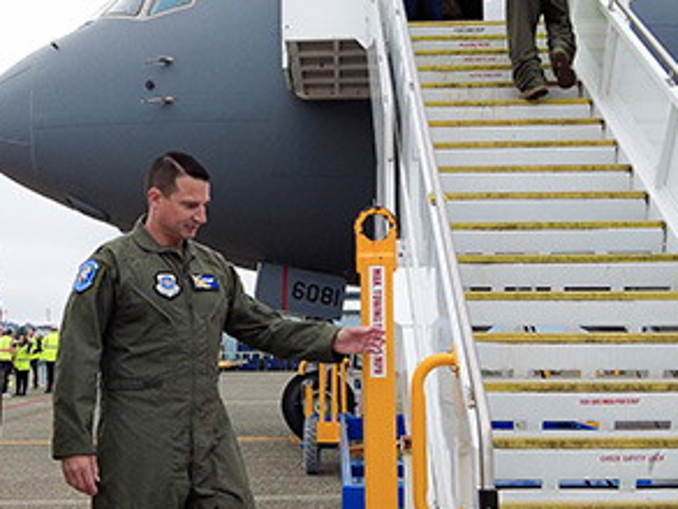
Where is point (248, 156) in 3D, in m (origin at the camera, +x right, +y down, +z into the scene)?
(-0.72, -0.78, 7.56)

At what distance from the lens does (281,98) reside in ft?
24.7

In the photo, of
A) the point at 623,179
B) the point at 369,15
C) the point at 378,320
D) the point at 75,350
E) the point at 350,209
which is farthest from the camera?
the point at 350,209

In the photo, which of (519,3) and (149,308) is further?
(519,3)

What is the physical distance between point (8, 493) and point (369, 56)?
4.07 m

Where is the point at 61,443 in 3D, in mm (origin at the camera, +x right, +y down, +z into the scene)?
(-795, 539, 2731)

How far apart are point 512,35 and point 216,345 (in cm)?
375

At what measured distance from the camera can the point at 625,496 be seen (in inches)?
136

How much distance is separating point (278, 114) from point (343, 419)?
2675mm

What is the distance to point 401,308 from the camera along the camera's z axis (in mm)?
4361

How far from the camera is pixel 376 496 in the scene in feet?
10.4

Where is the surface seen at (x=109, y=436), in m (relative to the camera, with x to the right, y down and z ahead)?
(-0.68, 0.54, 2.83)

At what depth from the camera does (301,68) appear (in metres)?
7.11

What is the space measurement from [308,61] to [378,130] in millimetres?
1221

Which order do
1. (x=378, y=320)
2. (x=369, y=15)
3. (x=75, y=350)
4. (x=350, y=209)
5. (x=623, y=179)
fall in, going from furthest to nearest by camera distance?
(x=350, y=209), (x=369, y=15), (x=623, y=179), (x=378, y=320), (x=75, y=350)

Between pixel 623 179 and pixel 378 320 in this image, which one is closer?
pixel 378 320

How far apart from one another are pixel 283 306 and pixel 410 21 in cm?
264

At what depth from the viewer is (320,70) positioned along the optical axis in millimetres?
7186

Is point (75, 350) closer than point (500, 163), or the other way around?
point (75, 350)

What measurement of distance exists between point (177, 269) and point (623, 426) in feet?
8.15

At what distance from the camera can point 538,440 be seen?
3.60 m

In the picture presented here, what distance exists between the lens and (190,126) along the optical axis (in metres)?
7.53

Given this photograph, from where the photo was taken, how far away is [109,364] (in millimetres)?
2918
